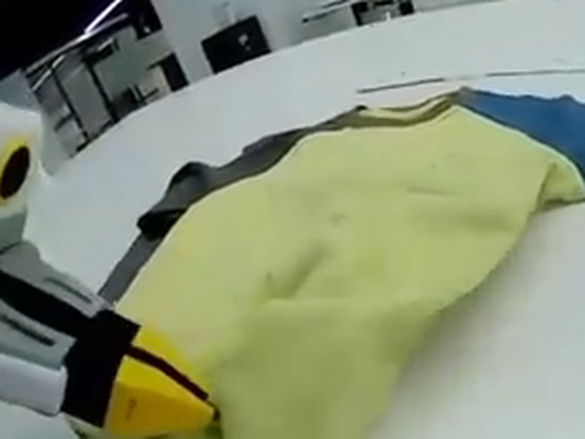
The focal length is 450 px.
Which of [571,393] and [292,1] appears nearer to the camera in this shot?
[571,393]

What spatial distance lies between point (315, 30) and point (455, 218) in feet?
9.846

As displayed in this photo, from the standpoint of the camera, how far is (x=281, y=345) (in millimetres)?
176

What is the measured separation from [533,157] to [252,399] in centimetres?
22.1

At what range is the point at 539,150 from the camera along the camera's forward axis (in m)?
0.257

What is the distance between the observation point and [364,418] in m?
0.160

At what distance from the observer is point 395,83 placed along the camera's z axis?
1.730 feet

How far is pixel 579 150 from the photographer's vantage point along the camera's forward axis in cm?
24.2

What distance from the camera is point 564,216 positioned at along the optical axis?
20.9cm

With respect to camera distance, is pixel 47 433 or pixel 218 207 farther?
pixel 218 207

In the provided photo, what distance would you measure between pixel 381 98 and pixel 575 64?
0.225 metres

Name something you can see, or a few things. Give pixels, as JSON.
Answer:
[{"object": "yellow garment", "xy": [345, 245]}]

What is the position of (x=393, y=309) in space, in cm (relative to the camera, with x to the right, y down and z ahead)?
(4.0, 3.6, 17.2)

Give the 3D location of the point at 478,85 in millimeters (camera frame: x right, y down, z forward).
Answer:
(187, -147, 427)

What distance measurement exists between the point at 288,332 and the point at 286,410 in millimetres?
32

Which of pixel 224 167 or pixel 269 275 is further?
pixel 224 167

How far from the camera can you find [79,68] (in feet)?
18.692

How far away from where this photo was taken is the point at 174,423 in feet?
0.532
